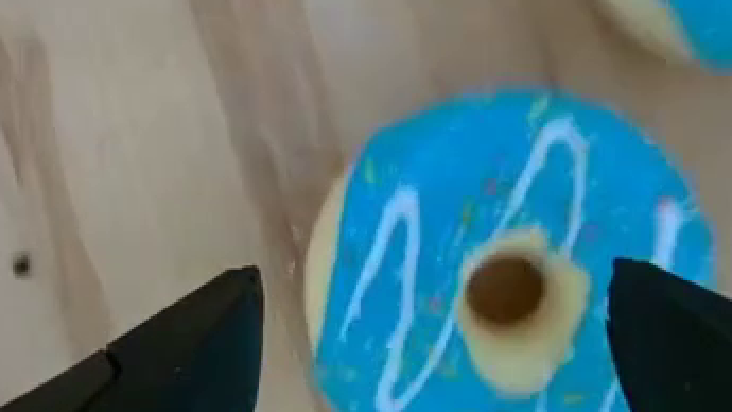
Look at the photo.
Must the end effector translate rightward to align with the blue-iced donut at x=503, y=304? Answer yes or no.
Yes.
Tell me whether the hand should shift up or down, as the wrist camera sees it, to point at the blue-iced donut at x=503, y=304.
Down.
